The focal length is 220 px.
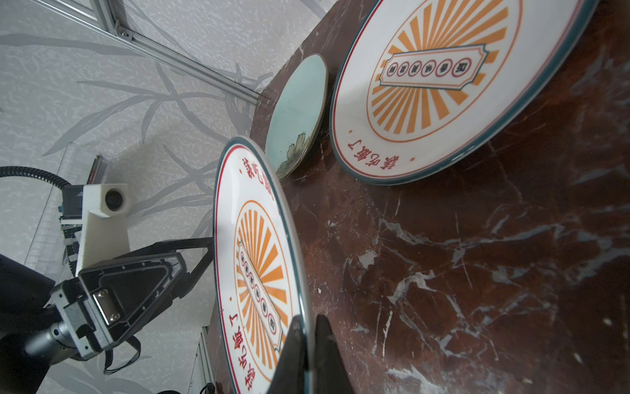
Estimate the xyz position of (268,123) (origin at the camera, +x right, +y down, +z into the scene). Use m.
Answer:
(-0.095, -0.176, 0.558)

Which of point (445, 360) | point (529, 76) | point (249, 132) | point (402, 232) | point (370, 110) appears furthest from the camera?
point (249, 132)

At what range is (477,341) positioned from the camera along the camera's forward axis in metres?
0.126

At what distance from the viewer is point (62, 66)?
544 millimetres

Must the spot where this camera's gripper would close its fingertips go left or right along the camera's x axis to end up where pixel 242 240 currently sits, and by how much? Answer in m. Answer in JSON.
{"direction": "left", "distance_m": 0.050}

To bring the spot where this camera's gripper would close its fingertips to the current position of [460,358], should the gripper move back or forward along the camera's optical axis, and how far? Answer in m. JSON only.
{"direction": "forward", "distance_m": 0.036}

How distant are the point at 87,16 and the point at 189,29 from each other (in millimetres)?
253

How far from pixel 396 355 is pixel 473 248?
0.091 m

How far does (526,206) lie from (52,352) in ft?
1.340

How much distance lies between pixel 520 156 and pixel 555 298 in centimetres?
7.0

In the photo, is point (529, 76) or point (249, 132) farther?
point (249, 132)

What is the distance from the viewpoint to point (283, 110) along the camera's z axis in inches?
16.97

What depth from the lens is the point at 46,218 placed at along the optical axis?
17.59 inches

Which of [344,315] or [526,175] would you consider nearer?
[526,175]

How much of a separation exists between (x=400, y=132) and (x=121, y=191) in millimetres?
283

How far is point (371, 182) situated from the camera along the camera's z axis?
0.188 m

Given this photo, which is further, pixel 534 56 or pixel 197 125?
pixel 197 125

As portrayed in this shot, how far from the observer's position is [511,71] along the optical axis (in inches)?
5.07

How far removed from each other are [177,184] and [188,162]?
7.0cm

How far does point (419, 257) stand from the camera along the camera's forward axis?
6.45 inches

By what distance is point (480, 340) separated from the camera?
12.4 cm

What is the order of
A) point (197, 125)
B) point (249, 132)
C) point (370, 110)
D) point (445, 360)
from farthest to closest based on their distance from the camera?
point (249, 132), point (197, 125), point (370, 110), point (445, 360)

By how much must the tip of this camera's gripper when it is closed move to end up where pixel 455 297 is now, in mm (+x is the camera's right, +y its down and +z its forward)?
(95, 8, 45)

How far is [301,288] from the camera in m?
0.078

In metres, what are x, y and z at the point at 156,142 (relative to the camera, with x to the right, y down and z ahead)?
(-0.438, -0.155, 0.644)

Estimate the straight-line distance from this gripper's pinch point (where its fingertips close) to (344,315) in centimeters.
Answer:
13.5

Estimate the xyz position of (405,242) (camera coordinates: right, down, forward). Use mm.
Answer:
(78, 33, 176)
